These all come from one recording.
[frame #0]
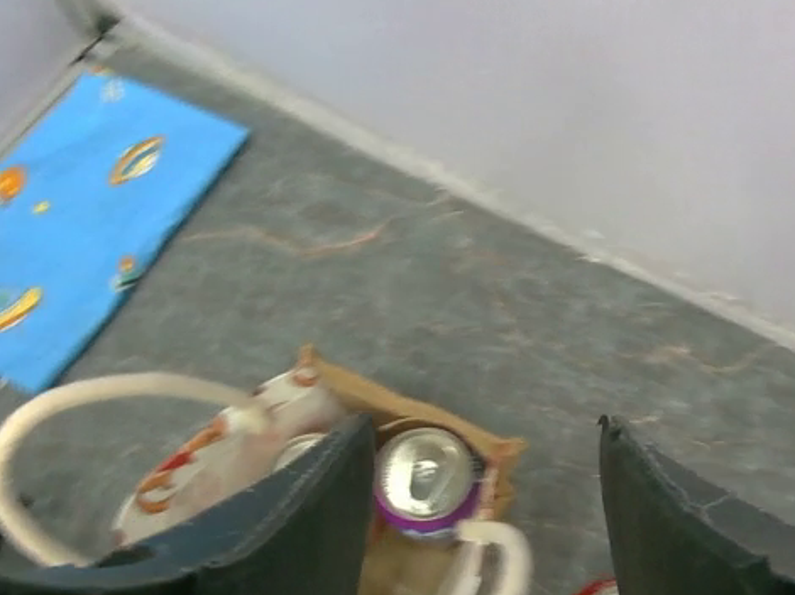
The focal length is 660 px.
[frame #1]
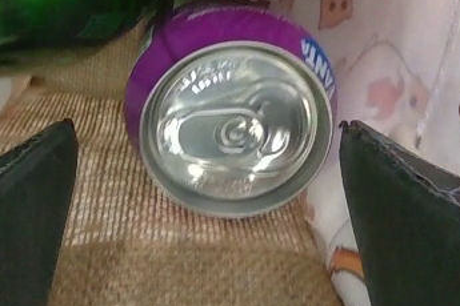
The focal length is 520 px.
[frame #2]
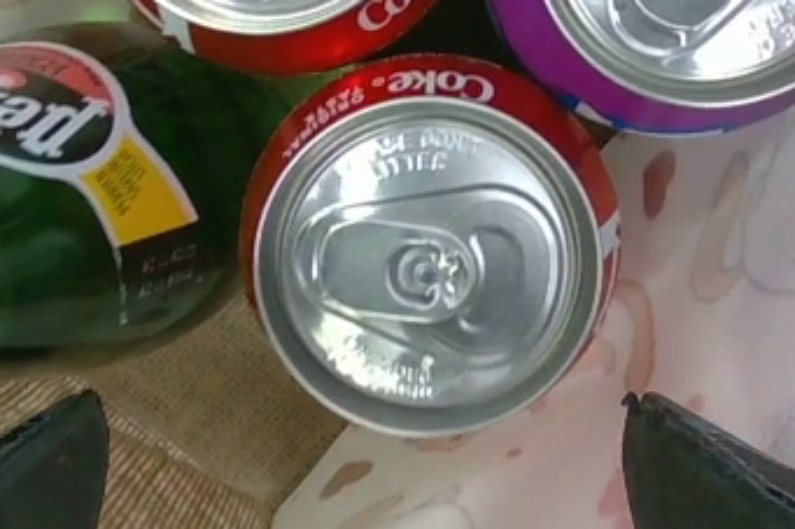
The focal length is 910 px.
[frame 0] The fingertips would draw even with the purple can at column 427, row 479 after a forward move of 0.106 metres.
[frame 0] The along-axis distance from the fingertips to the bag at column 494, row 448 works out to 0.108 metres.
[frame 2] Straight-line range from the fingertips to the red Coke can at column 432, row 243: 0.034 metres.
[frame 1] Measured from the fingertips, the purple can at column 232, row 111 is 0.011 metres away.
